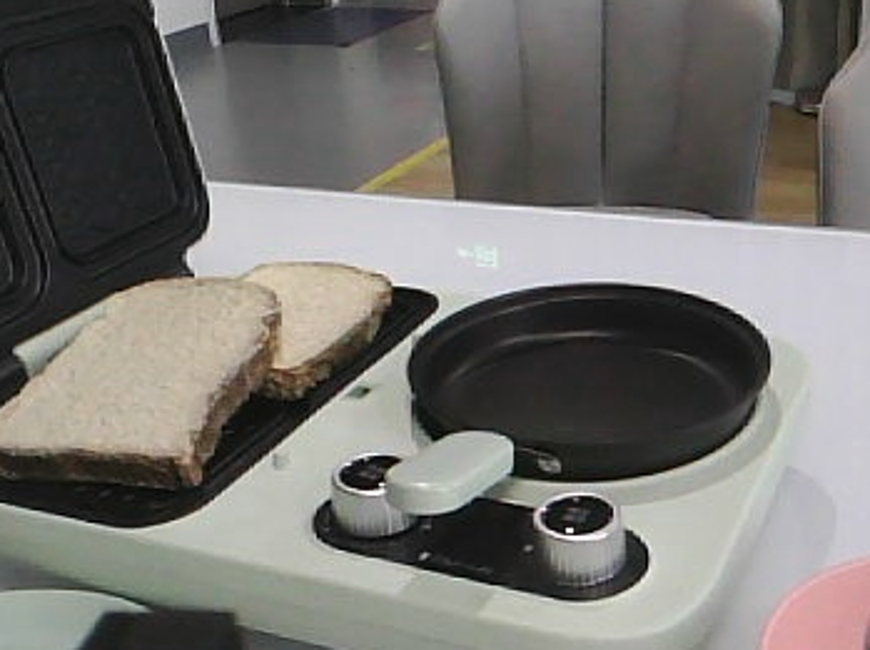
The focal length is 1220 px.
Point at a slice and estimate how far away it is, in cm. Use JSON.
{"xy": [130, 404], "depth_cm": 52.9}
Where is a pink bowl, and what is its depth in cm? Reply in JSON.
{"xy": [813, 646], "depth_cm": 41.7}
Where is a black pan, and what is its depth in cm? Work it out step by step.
Position in the image: (614, 379)
Edges: (410, 382), (764, 382)
Apparent size = 764 - 410 = 354 px
Real size ~ 15.6 cm
Distance = focal length * real size / apparent size = 1220 * 15.6 / 354 = 53.8 cm
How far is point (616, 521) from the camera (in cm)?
42.9
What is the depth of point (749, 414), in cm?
52.2
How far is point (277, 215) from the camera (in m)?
0.994
